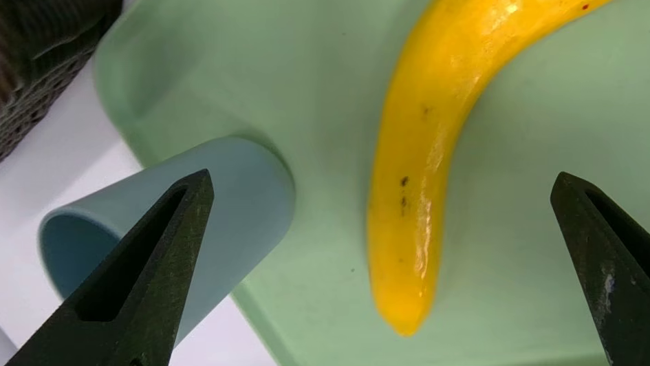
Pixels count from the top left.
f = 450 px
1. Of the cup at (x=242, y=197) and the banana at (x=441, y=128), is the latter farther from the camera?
Nope.
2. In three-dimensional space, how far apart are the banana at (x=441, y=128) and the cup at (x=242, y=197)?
9.7 cm.
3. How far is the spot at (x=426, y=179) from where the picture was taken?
17.4 cm.
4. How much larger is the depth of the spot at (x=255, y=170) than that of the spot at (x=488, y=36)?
8.1 cm.
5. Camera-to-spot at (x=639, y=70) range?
15.7 cm.
